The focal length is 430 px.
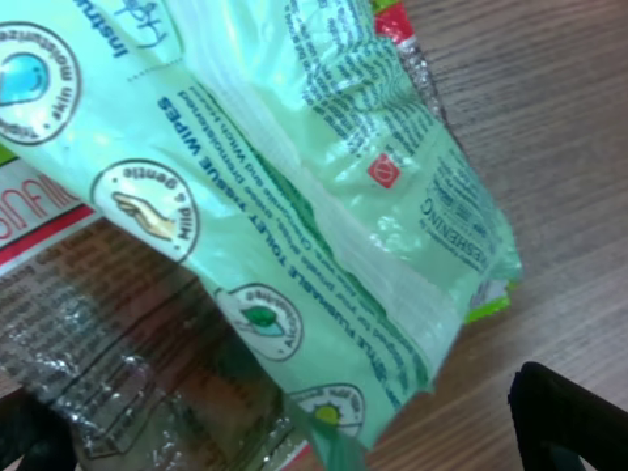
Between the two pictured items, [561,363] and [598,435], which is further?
[561,363]

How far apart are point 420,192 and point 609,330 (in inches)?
6.11

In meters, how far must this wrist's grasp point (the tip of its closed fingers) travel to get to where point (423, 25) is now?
0.108

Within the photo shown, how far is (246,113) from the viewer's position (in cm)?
6.6

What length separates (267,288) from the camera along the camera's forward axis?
0.069m

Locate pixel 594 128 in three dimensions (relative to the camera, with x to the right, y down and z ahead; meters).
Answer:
(0.105, -0.040, 0.160)

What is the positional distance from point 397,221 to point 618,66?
13.5cm

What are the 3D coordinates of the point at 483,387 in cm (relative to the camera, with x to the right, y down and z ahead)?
(6.6, 6.0, 16.7)

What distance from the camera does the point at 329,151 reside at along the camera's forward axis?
7.3 cm

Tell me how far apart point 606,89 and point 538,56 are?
36mm

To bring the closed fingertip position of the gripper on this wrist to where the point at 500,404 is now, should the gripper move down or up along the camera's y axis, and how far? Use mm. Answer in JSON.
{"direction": "down", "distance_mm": 35}

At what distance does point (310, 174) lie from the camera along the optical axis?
0.237 feet

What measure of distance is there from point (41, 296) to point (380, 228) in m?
0.066

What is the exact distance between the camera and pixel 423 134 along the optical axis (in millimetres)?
89

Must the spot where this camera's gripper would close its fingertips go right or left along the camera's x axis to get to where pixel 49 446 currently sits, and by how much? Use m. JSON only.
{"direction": "left", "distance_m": 0.048}

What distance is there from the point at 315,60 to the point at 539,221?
0.124m

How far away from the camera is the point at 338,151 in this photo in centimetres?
7.4

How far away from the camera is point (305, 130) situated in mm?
71

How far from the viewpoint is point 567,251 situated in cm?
16.8

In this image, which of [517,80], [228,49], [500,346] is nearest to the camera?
[228,49]

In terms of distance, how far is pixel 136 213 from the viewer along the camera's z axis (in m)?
0.058

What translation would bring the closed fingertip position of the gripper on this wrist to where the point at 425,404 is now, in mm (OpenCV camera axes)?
(45, 29, 63)

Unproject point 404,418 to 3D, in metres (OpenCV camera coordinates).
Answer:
(0.033, 0.067, 0.156)

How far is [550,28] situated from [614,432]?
13.0 centimetres

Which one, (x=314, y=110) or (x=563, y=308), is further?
(x=563, y=308)

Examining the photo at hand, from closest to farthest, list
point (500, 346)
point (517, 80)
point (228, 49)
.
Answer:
1. point (228, 49)
2. point (517, 80)
3. point (500, 346)

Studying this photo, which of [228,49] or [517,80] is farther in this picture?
[517,80]
